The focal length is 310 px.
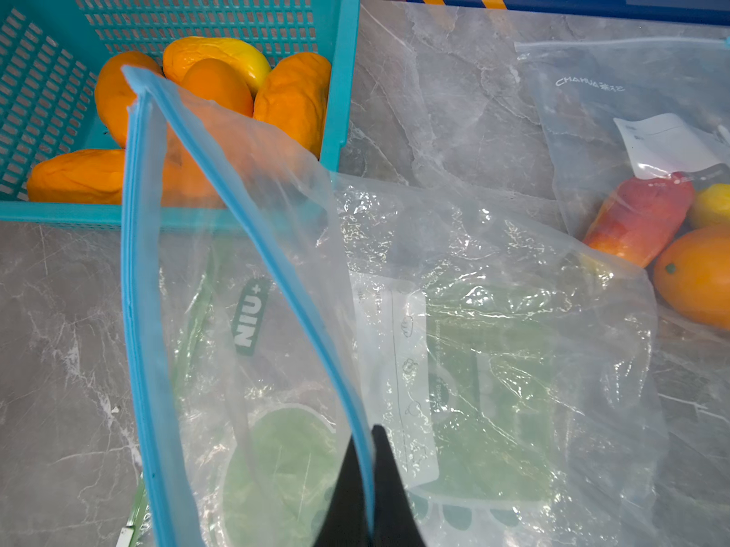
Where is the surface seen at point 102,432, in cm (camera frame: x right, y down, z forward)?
(-22.7, 12.8, 27.1)

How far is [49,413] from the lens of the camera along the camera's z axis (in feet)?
0.915

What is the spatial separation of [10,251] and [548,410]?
53.6 centimetres

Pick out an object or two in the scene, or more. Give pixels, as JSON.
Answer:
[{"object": "clear zip-top bag", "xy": [486, 284]}]

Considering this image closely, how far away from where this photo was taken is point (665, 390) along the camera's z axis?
0.252 metres

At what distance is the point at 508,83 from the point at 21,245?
0.560m

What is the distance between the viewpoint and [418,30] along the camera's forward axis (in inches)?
14.94

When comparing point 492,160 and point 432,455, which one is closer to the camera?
point 432,455

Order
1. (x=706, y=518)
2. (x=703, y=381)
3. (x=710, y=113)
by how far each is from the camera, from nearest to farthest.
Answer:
(x=706, y=518) < (x=703, y=381) < (x=710, y=113)

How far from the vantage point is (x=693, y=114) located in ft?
1.060

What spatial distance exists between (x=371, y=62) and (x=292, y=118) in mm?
167

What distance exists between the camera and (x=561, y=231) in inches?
11.63

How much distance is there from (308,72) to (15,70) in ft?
0.932

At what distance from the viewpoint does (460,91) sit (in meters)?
0.349

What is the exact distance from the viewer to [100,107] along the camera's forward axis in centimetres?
29.0

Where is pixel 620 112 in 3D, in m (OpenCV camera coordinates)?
(0.281, -0.165, 0.329)

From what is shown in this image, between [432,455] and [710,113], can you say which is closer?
[432,455]

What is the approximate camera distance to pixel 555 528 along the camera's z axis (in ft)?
0.740
